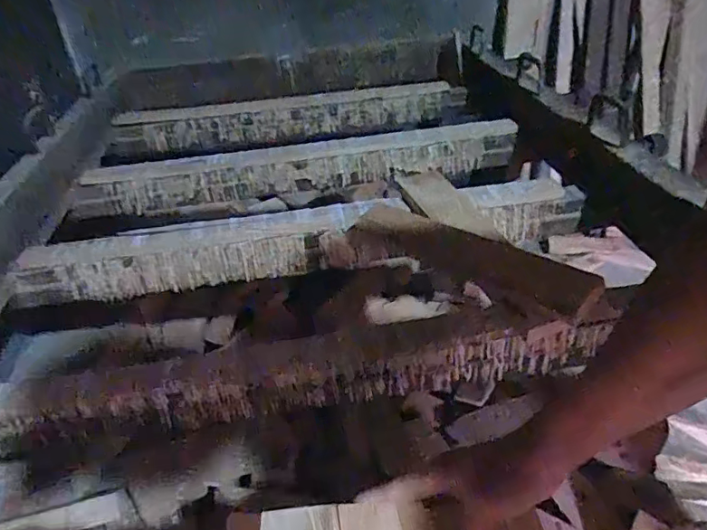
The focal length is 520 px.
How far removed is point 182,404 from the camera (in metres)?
0.64

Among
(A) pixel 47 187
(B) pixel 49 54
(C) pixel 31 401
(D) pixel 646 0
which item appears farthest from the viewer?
(D) pixel 646 0

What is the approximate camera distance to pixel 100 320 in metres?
1.15

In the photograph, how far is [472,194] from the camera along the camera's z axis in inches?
36.77

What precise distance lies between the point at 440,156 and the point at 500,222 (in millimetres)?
296

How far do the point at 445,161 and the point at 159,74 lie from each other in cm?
78.0

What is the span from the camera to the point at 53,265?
0.85m

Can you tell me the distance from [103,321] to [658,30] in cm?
182.0

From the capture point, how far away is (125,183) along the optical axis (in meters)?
1.07

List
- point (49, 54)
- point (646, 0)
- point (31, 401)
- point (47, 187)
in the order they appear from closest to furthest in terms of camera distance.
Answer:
1. point (31, 401)
2. point (47, 187)
3. point (49, 54)
4. point (646, 0)

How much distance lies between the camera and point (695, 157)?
164.9 centimetres

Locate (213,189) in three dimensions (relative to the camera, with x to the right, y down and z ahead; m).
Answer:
(-0.302, -0.163, 1.128)

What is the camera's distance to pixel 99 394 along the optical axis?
634 millimetres

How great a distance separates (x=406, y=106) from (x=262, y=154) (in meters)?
0.47

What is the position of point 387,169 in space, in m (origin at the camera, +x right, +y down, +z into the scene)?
(0.075, -0.209, 1.144)

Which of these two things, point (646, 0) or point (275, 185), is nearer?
point (275, 185)

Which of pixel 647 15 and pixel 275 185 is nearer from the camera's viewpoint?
pixel 275 185

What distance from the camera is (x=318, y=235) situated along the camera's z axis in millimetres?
895

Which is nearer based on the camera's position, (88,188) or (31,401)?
(31,401)

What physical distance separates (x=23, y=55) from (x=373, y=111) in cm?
81.7

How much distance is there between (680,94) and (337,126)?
1.16m

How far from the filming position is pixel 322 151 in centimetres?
111.9

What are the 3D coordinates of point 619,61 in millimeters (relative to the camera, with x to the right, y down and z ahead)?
(852, -651, 1677)
